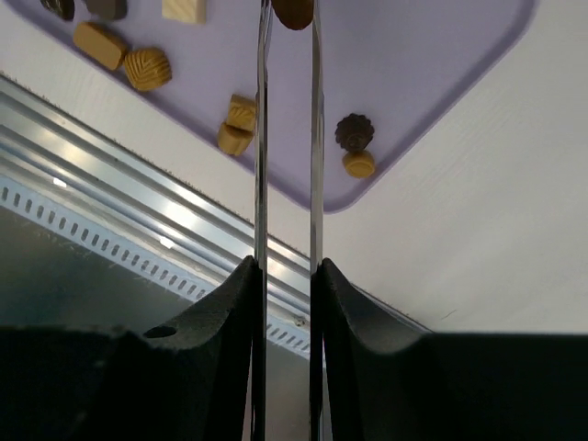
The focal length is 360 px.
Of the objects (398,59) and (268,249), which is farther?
(268,249)

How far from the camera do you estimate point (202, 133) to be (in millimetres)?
285

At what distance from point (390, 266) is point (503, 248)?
10.5cm

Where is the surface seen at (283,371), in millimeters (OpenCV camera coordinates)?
(-15, 196, 464)

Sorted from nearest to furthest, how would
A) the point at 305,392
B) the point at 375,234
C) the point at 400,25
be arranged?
1. the point at 400,25
2. the point at 375,234
3. the point at 305,392

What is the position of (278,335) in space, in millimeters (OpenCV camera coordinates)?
(-20, 137, 424)

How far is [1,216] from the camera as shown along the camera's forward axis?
35.2cm

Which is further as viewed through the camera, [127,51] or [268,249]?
[268,249]

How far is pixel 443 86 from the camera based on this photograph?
0.844 feet

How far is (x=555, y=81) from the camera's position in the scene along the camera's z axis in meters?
0.253

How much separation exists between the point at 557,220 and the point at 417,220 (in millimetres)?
122

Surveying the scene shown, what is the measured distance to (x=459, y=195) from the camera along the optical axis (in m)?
0.309

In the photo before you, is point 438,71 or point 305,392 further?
point 305,392

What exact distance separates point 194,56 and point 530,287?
1.241 feet

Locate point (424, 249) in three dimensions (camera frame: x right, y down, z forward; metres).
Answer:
(0.124, 0.028, 0.344)

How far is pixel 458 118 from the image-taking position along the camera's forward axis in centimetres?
27.2

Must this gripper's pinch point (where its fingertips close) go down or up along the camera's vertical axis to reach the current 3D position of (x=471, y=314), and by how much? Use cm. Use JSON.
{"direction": "down", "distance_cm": 8.5}

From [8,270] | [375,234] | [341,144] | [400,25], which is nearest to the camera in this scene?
[400,25]

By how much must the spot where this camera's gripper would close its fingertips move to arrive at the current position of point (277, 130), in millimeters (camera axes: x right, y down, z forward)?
(-11, -89, 136)

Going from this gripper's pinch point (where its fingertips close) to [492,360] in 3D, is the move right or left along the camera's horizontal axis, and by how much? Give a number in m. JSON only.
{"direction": "right", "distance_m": 0.021}

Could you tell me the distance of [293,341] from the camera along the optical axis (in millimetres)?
428

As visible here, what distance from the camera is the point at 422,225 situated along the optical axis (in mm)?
329

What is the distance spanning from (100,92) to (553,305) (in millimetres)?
475

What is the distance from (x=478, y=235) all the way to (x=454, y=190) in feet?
0.187

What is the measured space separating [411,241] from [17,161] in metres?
0.363

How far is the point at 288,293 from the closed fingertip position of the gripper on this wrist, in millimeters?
245

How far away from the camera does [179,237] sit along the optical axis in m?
0.354
